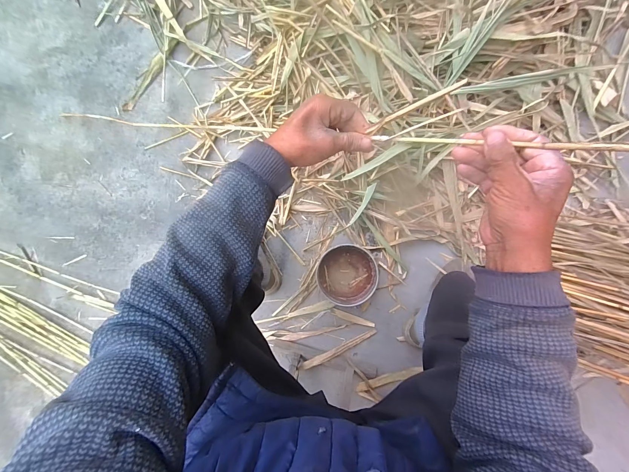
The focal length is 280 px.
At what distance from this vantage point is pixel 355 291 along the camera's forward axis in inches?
31.08

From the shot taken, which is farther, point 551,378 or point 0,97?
point 0,97

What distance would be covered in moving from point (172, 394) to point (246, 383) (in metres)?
0.16

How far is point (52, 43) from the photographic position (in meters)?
0.87

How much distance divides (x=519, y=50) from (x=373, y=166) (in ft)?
1.28

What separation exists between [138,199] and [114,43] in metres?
0.47

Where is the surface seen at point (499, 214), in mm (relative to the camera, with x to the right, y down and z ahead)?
(177, -21, 272)

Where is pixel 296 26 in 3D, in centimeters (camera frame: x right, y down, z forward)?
(-4.3, -50.4, 68.2)

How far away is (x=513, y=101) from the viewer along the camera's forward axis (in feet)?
2.32

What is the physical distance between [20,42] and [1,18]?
92mm

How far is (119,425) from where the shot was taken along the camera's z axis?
183 mm

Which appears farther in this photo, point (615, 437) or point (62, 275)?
point (62, 275)

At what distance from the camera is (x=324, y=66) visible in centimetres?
71.2

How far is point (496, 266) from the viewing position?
0.29 metres

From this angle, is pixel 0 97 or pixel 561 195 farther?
pixel 0 97

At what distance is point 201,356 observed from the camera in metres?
0.28

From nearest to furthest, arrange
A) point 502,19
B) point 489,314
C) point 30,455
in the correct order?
point 30,455
point 489,314
point 502,19

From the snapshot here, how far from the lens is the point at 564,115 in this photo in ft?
2.23

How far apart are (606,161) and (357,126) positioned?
757mm

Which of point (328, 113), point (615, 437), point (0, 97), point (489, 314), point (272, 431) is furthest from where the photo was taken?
point (0, 97)

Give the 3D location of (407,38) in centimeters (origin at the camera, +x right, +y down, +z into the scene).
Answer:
(20.1, -42.9, 61.7)

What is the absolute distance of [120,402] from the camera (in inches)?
7.98

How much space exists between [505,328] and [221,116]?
2.695 ft
